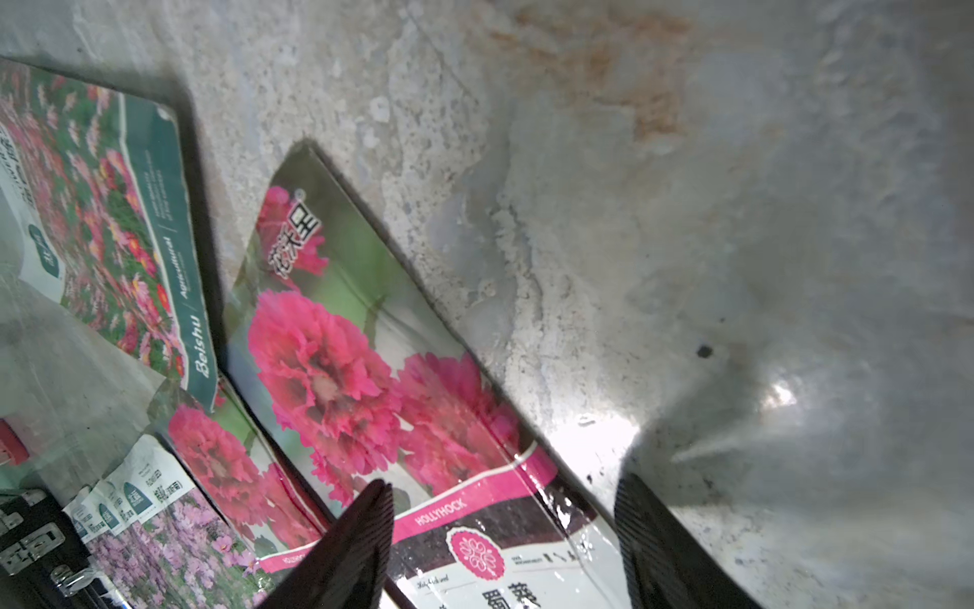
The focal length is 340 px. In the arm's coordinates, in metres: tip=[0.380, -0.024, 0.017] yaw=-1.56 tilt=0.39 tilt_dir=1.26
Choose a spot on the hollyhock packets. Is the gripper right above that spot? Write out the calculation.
Hollyhock packets: pixel (342, 379)
Going straight down, the gripper lands at: (510, 468)
Offset right in the image ≈ -0.063 m
Offset up in the image ≈ 0.014 m
Image right, in the arm's axes = (cos(yaw), sin(yaw)) = (cos(-1.56), sin(-1.56)) = (0.011, -1.000)
Image up, in the arm's axes = (-sin(yaw), cos(yaw)) = (1.000, 0.011)
Move = offset right × image right + offset up × image up = -0.063 × (0.011, -1.000) + 0.014 × (1.000, 0.011) = (0.013, 0.063) m
Goal = tip + move = (0.380, -0.024) + (0.013, 0.063) = (0.393, 0.039) m
Length of the move = √(0.013² + 0.063²) = 0.064 m
Lined up (within 0.02 m)? 0.064 ≥ 0.02, so no
